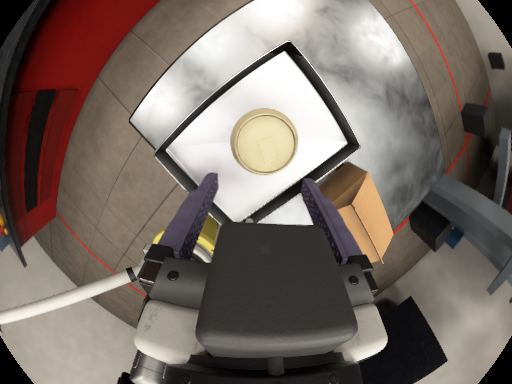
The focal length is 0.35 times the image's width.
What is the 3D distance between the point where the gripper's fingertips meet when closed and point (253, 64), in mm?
215

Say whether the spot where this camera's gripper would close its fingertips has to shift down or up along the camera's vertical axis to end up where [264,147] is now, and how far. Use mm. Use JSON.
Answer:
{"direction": "up", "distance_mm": 33}

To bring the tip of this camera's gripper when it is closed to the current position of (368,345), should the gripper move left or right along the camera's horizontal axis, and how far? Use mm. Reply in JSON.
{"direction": "right", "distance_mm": 30}

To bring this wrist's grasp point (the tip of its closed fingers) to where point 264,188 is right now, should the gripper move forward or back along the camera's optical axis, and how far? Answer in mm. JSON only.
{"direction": "forward", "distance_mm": 203}

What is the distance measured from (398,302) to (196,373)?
3245 millimetres

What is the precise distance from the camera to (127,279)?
11.89 inches

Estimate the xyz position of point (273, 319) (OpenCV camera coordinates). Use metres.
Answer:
(0.003, 0.023, 0.026)

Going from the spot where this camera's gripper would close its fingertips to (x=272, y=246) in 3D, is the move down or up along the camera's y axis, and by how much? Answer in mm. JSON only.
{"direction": "down", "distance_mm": 22}

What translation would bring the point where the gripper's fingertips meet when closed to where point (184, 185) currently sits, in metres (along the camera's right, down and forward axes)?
(-0.141, -0.004, 0.152)

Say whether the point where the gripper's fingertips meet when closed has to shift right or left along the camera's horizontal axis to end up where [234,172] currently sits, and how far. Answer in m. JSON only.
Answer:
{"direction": "left", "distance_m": 0.048}

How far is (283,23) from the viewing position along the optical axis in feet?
0.77

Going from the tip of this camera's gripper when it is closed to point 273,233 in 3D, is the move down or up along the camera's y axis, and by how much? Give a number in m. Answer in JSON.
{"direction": "down", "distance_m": 0.020}

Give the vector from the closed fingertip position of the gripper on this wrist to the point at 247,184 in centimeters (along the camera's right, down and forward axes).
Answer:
(-2.2, -0.7, 19.8)

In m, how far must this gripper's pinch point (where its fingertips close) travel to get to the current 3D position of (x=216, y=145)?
0.20

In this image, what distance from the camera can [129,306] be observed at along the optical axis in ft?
6.73

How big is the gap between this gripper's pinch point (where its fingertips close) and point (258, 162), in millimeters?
20

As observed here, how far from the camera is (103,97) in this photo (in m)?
0.89

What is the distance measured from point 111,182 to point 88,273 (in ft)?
7.06

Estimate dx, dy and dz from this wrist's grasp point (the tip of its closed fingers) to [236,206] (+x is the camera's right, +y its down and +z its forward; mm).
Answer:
(-47, 40, 218)

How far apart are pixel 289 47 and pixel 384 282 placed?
119.03 inches
